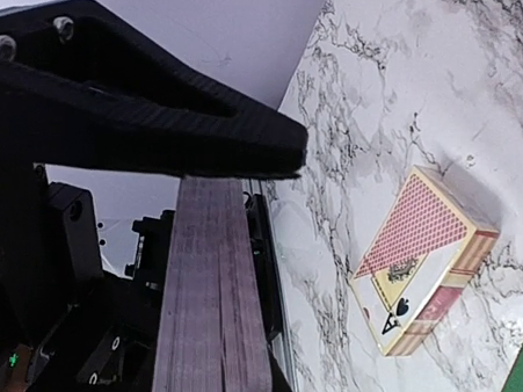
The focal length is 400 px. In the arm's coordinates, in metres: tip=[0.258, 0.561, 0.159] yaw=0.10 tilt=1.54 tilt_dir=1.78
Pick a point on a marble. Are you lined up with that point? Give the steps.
Marble: at (457, 50)
Spot straight below the gripper: (208, 353)
Gap right in the picture ≈ 0.081 m
Gap up in the picture ≈ 0.156 m
Picture right, in the arm's axes = (cos(yaw), sin(yaw)) = (cos(0.10), sin(0.10)) = (0.995, 0.100)
Picture up, in the arm's axes = (-sin(yaw), cos(yaw)) = (-0.100, 0.995)
Move = gap right * picture right + gap up * picture up = 0.081 * (0.995, 0.100) + 0.156 * (-0.100, 0.995) = (0.065, 0.163) m
Target = tip + move = (0.258, 0.561) + (0.065, 0.163) = (0.323, 0.724) m
Distance to move = sqrt(0.065^2 + 0.163^2) = 0.175 m
Lined up (within 0.02 m)? 0.175 >= 0.02, so no
